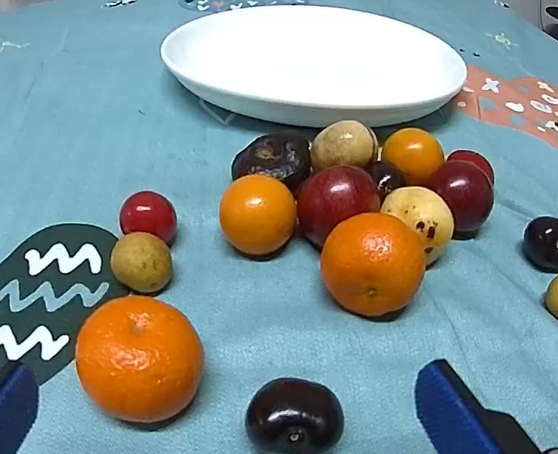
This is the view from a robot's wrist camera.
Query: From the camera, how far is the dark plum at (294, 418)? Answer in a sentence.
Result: Relative to the camera, the dark plum at (294, 418) sits at a depth of 14.1 cm.
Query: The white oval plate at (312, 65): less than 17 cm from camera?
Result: No
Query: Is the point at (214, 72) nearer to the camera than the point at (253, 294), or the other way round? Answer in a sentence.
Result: Looking at the point at (253, 294) and the point at (214, 72), the camera sits closer to the point at (253, 294).
